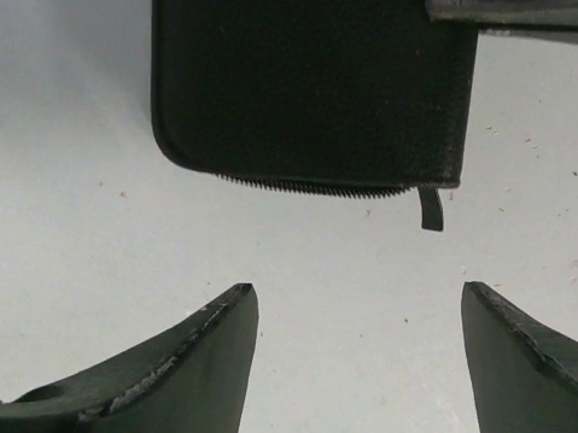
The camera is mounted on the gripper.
I need to know if the surface at (196, 367) is closer than 20 centimetres to the camera. Return a boolean.
True
Distance of the surface at (467, 5) relative to the surface at (550, 185)? Round it. Spell it out.
Ten centimetres.
I'm wondering how far the surface at (83, 361) is from the surface at (480, 140). Round it. Spell it out.
Eighteen centimetres.
Is the surface at (550, 185) set back farther from the camera than the surface at (467, 5)? Return a boolean.
True
Between the surface at (424, 57) and the surface at (196, 367), what's the distance? Round it. Spell it out.
Twelve centimetres.
Would you say the surface at (480, 140) sits under 10 centimetres away from the camera? Return a boolean.
False
Guess how far the surface at (345, 303) is from the lens. Round it. Spell it out.
Twenty-two centimetres.
